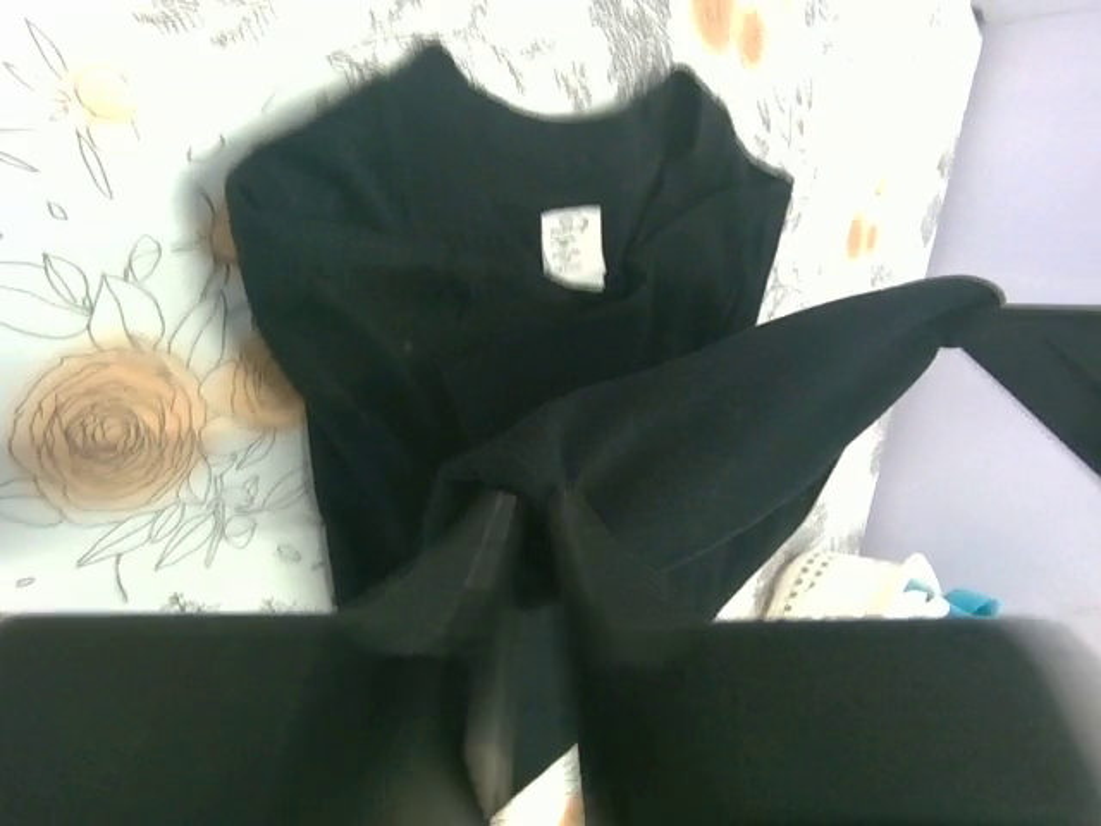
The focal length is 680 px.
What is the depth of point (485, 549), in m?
0.104
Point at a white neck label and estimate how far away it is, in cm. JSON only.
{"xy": [572, 231], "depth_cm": 25.4}
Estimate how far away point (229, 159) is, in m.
0.157
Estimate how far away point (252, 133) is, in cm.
15.9
